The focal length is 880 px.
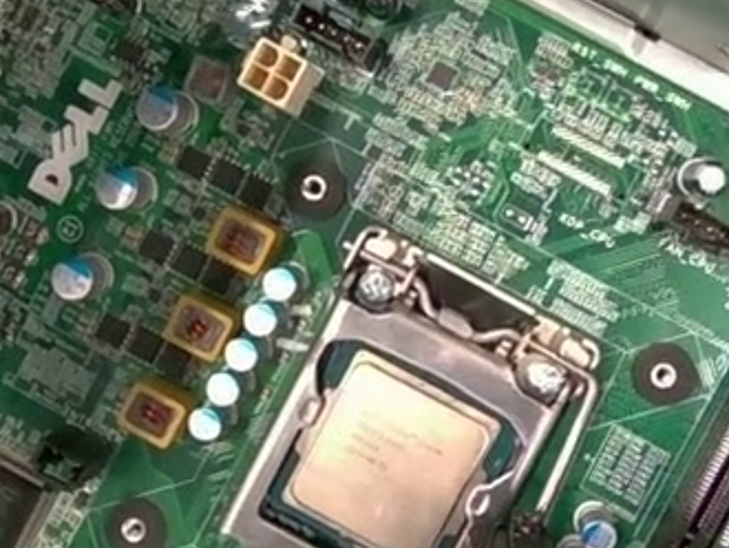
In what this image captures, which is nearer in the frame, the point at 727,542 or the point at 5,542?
the point at 727,542

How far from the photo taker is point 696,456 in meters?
0.161

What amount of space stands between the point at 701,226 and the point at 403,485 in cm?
7.2

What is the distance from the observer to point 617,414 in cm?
16.4

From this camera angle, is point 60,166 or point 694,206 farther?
point 60,166

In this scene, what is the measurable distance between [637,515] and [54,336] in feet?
0.388

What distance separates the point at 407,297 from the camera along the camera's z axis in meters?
0.164

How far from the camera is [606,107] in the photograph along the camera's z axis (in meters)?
0.161

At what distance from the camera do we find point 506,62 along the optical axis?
16.3 centimetres

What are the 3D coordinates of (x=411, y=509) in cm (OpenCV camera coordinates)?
(0.9, 4.4, 16.5)

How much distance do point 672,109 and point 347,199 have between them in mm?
64

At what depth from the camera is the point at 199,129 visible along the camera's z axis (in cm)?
17.2

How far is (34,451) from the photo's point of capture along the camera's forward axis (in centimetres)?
18.0

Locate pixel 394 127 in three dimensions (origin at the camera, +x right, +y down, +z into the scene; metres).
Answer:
(0.006, -0.028, 0.167)

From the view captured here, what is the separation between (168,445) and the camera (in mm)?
173

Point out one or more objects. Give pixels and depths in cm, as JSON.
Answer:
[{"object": "cpu", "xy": [387, 447], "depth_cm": 16.4}, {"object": "metal-framed socket", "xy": [535, 372], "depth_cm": 16.4}, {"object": "green motherboard", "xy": [480, 107], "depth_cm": 16.5}]

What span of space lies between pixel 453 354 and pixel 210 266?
50 mm
